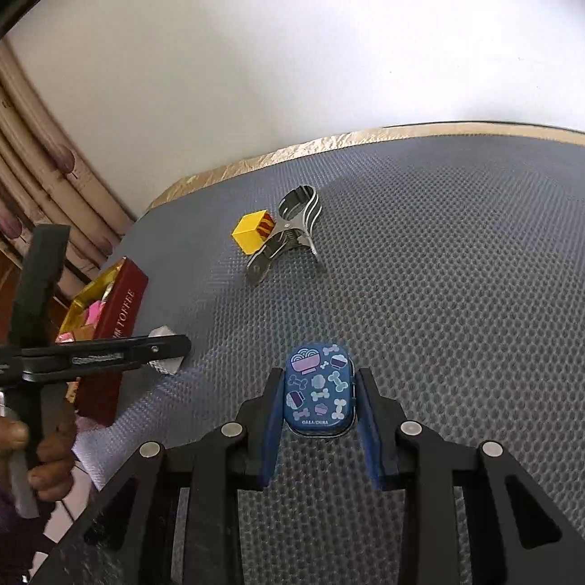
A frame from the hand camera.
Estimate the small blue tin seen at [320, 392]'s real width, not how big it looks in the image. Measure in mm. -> 29 millimetres
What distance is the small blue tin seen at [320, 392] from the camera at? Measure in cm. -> 11.1 centimetres
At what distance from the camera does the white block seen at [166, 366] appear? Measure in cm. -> 22.4 centimetres
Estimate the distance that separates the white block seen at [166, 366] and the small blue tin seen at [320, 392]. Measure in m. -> 0.182 metres
